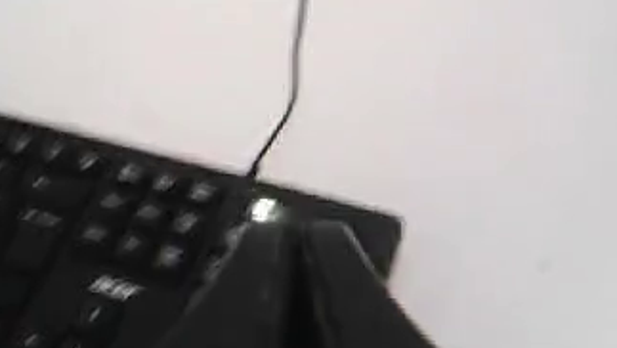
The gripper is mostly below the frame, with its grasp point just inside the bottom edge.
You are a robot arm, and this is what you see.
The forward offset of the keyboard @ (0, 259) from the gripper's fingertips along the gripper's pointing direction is 273 mm.
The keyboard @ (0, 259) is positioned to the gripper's left.
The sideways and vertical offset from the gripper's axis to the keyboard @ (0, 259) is 126 mm left and 154 mm down.
